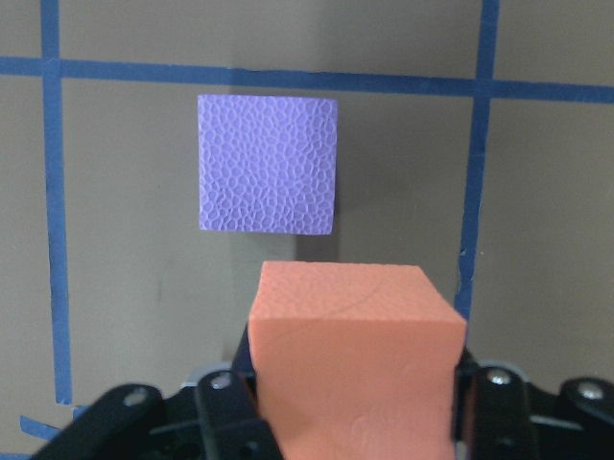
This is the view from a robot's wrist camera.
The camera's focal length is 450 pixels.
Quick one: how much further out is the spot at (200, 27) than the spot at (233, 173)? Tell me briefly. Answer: 5.2 cm behind.
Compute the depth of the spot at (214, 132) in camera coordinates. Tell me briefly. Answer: I'd estimate 18.8 cm.
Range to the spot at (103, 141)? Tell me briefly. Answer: 25.0 cm or so.
